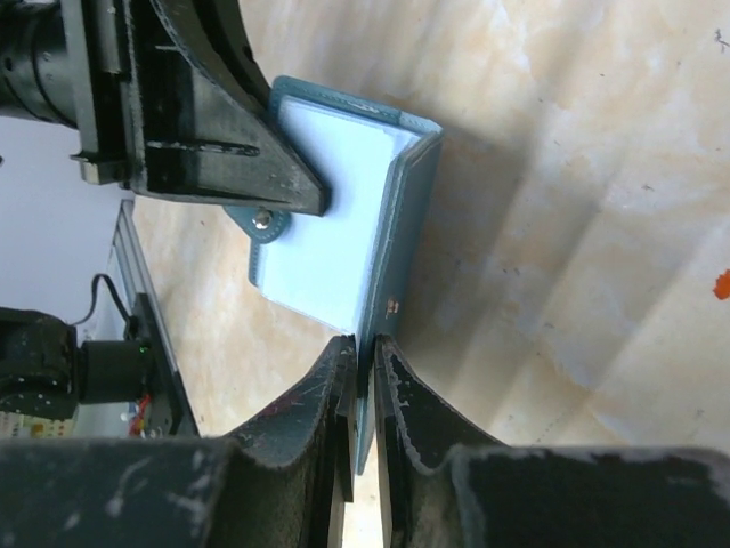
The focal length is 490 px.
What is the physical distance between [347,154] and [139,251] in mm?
502

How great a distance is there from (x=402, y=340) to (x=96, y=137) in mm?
155

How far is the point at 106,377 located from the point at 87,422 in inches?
14.04

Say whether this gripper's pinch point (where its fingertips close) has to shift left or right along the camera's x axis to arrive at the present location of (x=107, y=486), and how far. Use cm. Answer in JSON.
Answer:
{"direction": "left", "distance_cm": 1.6}

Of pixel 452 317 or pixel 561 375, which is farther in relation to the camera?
pixel 452 317

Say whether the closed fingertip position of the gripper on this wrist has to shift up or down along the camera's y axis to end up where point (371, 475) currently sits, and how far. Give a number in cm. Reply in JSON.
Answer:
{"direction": "down", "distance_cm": 7.2}

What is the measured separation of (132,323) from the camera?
558mm

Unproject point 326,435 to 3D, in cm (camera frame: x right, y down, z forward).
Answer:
(-0.7, 2.8, 8.7)

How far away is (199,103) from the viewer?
0.208m

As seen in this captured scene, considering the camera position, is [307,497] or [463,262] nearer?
[307,497]

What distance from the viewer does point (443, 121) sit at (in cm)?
20.7

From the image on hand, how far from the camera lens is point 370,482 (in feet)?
0.746

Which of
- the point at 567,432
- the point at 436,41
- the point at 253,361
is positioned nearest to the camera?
the point at 567,432

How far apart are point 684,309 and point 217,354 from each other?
0.335m

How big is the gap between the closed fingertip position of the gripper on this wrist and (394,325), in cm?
5.0

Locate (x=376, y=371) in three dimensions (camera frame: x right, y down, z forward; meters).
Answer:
(0.003, 0.024, 0.123)

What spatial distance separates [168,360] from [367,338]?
40.3cm

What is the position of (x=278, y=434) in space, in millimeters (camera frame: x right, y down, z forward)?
(-13, 25, 77)

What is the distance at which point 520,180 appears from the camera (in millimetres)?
173

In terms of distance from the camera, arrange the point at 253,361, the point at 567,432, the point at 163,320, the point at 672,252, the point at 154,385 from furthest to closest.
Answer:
1. the point at 163,320
2. the point at 154,385
3. the point at 253,361
4. the point at 567,432
5. the point at 672,252

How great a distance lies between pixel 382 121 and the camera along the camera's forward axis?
194 mm

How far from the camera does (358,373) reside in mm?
139

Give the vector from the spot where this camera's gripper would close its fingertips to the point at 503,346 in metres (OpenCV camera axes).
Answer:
(0.050, 0.004, 0.025)

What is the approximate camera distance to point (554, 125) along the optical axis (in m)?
0.164

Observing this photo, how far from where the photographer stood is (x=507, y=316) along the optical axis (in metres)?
0.174

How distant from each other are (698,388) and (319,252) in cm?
15.0

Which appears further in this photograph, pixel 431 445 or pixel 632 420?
pixel 632 420
